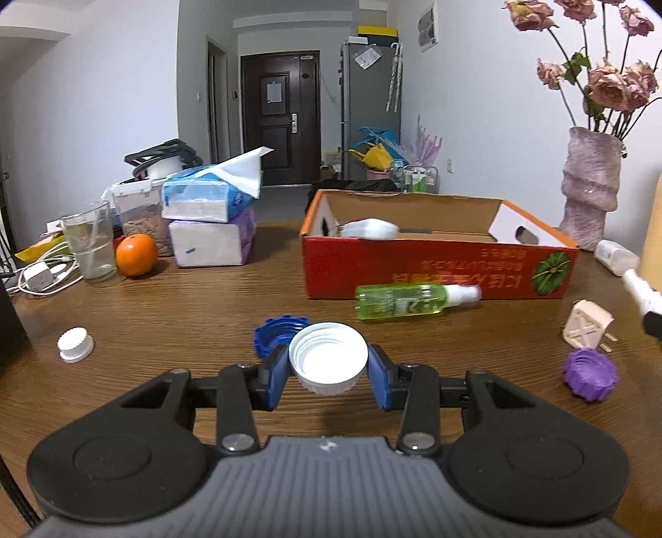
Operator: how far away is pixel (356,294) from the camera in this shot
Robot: 29.1 centimetres
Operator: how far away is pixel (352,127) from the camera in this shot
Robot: 270.1 centimetres
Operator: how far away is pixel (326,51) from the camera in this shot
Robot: 367.6 centimetres
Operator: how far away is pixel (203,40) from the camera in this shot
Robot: 236.0 centimetres
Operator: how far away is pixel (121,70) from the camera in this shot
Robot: 181.3 centimetres
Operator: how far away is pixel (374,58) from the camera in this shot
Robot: 238.5 centimetres
